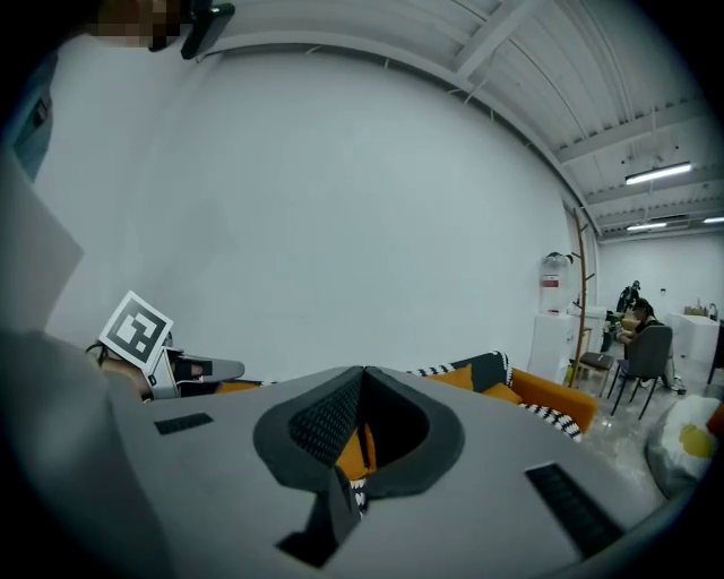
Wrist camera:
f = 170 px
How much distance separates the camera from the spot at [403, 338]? 75.5 cm.
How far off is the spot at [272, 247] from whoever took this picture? 63.7 cm.
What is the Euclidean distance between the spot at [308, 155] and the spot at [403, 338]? 96.9 cm.
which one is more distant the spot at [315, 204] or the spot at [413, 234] The spot at [413, 234].
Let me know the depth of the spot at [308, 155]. 67.1 cm.
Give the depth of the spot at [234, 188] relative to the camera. 59.1 cm.
